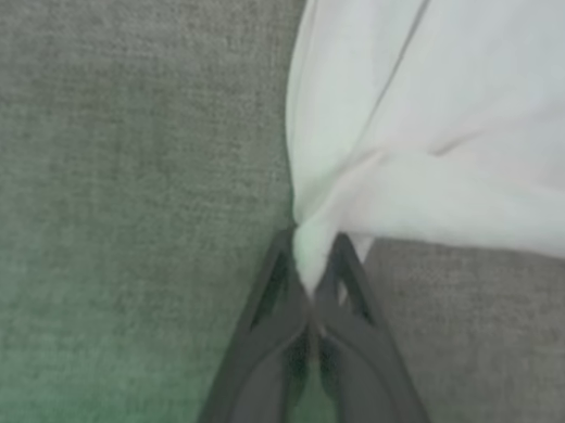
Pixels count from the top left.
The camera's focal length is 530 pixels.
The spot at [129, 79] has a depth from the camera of 9.5cm.
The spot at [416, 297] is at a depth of 9.4cm.
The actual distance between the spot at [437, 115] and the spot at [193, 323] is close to 5.7cm.
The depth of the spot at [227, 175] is 9.4cm.
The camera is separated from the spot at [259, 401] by 6.7cm.
